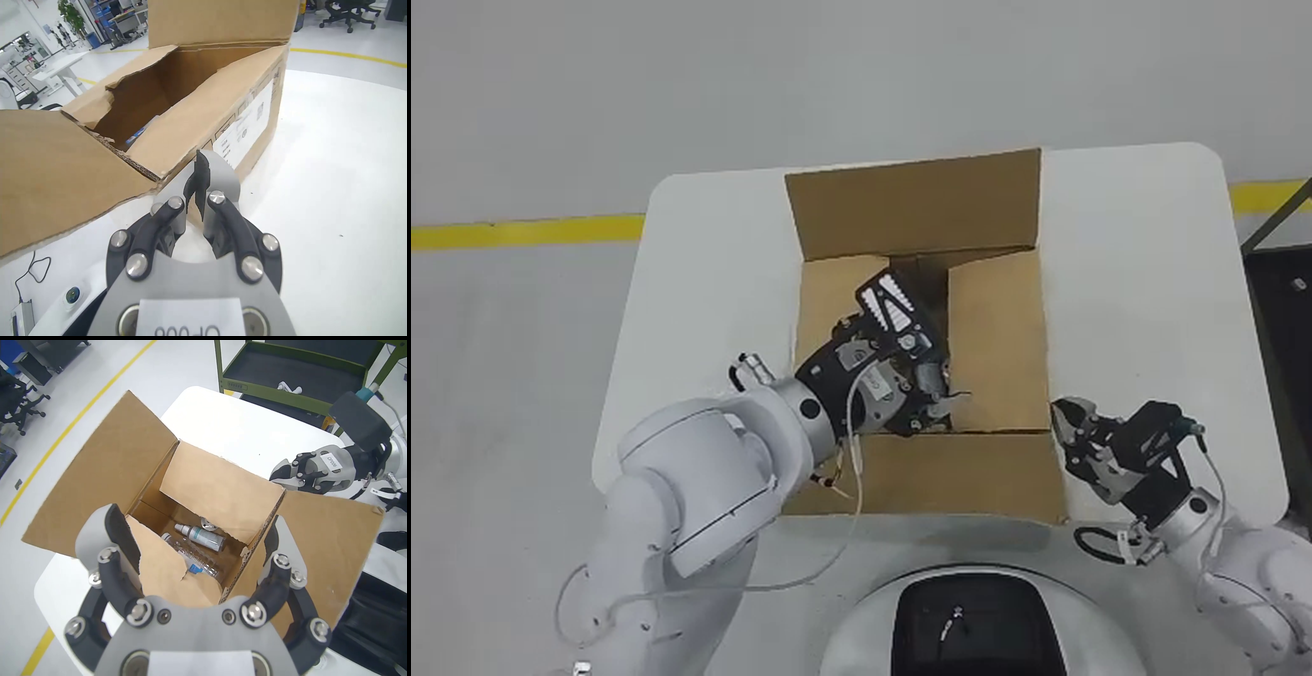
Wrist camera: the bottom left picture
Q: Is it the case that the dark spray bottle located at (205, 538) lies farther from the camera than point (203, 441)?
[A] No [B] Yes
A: [A] No
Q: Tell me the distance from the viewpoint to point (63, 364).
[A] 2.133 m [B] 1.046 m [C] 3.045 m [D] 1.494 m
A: [A] 2.133 m
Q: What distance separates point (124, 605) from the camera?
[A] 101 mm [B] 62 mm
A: [B] 62 mm
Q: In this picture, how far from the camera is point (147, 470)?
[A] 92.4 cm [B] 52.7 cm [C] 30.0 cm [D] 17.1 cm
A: [C] 30.0 cm
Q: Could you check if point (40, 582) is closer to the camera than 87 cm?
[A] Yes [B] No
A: [A] Yes
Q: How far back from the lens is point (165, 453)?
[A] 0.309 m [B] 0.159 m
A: [A] 0.309 m
